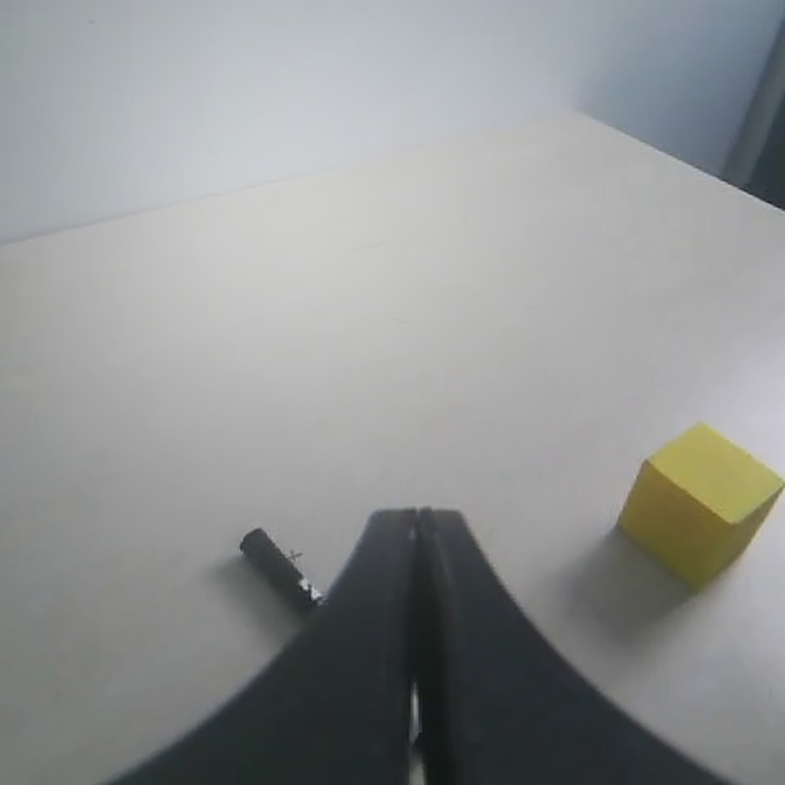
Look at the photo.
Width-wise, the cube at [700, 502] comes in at 2.9 in.
